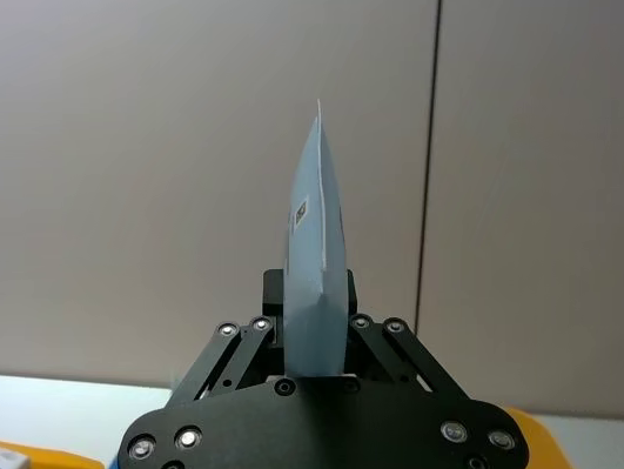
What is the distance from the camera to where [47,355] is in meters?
0.562

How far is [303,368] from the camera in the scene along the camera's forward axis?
0.133 meters

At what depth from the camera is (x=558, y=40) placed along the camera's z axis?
0.424 meters

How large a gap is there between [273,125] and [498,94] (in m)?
0.218

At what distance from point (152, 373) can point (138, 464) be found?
0.497 meters

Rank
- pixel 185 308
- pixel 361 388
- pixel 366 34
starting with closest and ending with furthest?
pixel 361 388
pixel 366 34
pixel 185 308

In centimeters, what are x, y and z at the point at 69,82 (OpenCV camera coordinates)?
(-25.0, -15.7, 46.0)

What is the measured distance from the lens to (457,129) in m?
0.451

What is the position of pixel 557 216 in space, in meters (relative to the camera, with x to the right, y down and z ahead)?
(0.244, -0.018, 0.469)

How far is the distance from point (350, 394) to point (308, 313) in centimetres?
2.4

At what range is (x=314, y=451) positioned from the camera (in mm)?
101

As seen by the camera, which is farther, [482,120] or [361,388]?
[482,120]

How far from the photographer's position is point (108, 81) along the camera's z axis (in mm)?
459

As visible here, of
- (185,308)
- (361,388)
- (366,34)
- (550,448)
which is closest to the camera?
(361,388)

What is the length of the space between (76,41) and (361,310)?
1.342 ft

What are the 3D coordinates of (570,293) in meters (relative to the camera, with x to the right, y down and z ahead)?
(0.270, 0.061, 0.493)

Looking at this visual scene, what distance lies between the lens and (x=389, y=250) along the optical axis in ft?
1.606

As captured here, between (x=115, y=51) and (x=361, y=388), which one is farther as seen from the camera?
(x=115, y=51)

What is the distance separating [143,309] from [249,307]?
0.404 feet

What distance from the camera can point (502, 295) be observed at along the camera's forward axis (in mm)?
497

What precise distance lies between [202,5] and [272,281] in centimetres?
36.4

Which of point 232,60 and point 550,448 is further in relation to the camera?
point 232,60

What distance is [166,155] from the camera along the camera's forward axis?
0.474 metres
